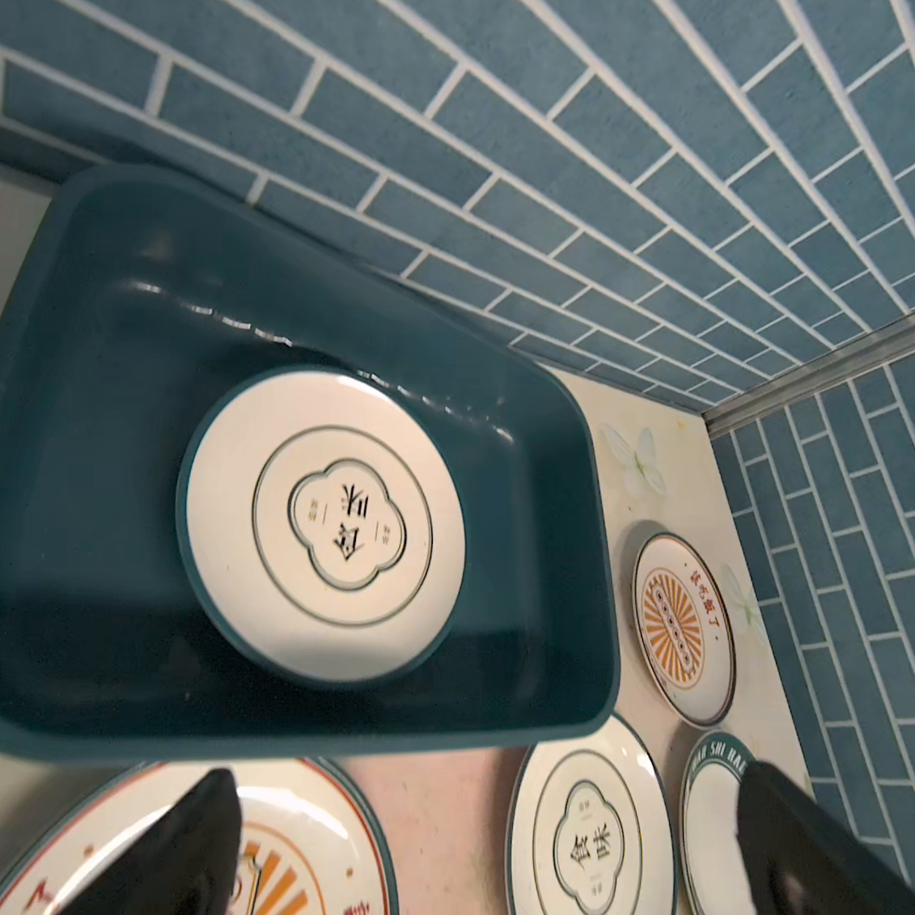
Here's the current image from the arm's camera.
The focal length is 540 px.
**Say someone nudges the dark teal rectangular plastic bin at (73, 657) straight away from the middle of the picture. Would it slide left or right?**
Left

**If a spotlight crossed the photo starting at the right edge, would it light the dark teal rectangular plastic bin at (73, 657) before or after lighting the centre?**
After

